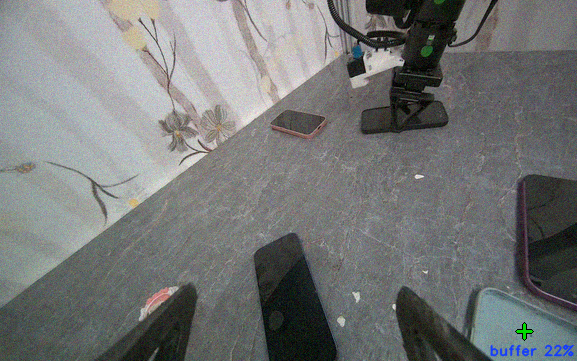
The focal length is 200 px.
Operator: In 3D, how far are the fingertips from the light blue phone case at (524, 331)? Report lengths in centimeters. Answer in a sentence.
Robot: The gap between the jaw tips and the light blue phone case at (524, 331) is about 22.4 centimeters.
